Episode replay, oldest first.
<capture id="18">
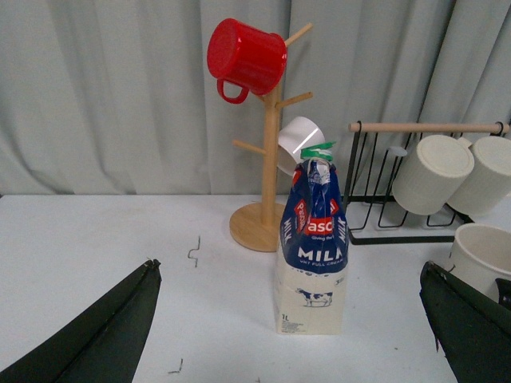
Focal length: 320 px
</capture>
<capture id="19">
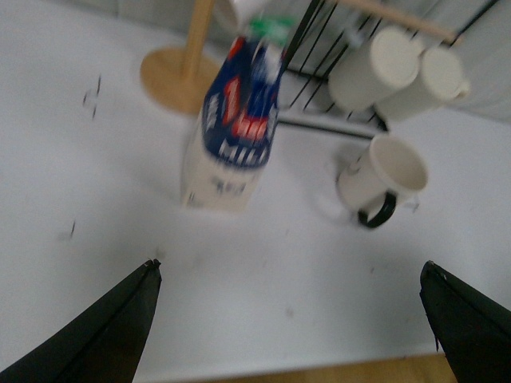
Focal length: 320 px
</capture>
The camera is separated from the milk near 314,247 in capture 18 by 284mm.
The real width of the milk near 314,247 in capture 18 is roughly 75mm.
